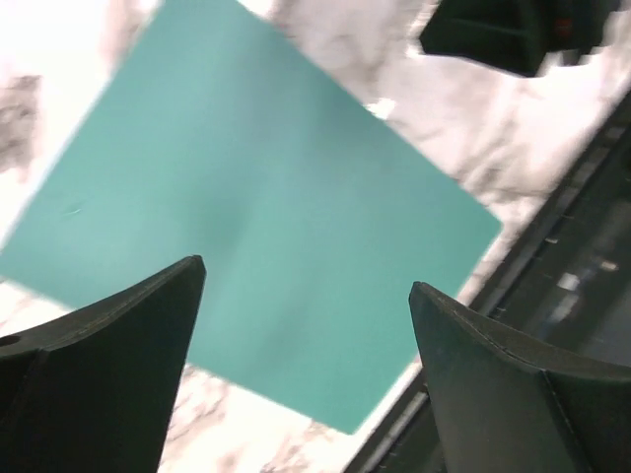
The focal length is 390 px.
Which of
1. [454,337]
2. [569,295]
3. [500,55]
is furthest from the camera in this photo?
[569,295]

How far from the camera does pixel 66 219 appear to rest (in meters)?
0.262

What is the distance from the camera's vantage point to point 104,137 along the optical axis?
253mm

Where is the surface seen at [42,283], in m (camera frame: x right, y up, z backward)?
(-0.195, -0.030, -0.271)

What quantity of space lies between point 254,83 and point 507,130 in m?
0.209

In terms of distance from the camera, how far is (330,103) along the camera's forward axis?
279 mm

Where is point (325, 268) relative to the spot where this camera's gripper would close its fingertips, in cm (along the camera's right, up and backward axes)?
(1.3, -0.4, -16.7)

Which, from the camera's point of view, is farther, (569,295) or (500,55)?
(569,295)

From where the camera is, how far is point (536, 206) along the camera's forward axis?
1.147 ft

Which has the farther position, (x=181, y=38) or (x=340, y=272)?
(x=340, y=272)

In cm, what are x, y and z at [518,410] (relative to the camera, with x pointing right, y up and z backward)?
(3.6, -3.1, -6.9)

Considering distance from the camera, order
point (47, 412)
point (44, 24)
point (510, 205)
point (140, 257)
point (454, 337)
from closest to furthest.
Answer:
point (47, 412)
point (454, 337)
point (44, 24)
point (140, 257)
point (510, 205)

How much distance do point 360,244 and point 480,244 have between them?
0.115 meters

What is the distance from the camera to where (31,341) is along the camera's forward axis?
0.262 ft

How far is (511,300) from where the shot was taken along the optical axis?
1.227 feet

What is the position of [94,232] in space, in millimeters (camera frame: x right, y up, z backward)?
(-157, 6, -269)

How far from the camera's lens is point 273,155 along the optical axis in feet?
0.921

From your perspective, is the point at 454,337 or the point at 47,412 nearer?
the point at 47,412

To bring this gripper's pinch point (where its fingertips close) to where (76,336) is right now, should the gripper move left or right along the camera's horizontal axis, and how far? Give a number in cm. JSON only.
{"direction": "left", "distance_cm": 4.6}

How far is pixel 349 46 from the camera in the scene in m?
0.271

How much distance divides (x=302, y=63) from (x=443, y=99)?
113 millimetres

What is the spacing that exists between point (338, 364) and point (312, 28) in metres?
0.271

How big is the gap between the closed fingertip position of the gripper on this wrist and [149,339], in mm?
59

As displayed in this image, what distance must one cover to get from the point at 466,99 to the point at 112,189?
272mm

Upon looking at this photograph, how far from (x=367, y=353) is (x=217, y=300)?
0.144m

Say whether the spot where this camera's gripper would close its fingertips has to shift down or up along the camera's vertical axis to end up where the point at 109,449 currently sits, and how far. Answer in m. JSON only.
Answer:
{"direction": "down", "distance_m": 0.029}

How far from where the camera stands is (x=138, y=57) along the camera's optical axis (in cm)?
24.4
